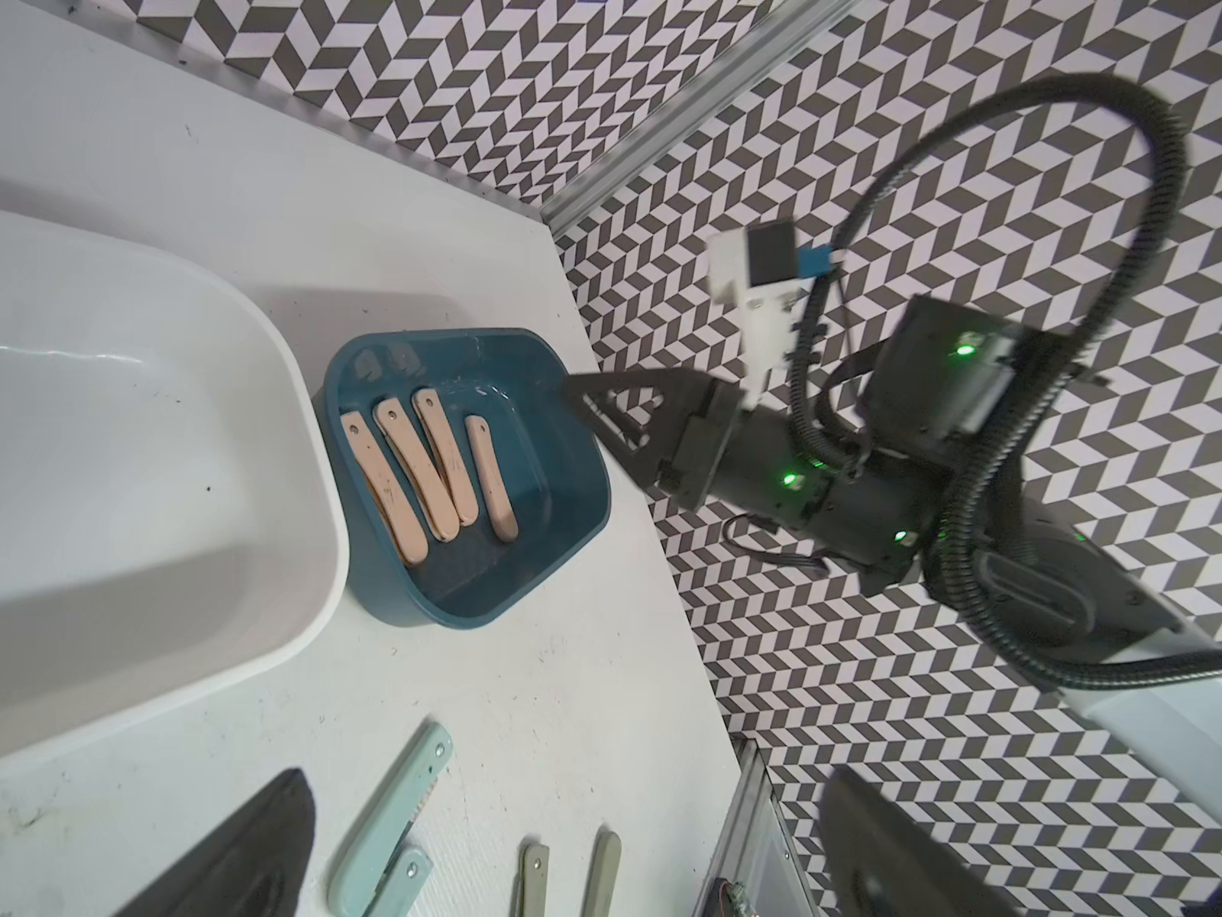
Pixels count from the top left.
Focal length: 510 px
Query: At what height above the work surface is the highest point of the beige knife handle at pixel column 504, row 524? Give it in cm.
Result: 1.5 centimeters
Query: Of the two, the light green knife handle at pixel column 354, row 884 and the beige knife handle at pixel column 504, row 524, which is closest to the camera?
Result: the light green knife handle
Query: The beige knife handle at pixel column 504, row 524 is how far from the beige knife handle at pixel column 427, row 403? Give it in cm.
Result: 10.8 centimeters
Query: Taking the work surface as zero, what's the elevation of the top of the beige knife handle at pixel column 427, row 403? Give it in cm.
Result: 1.6 centimeters
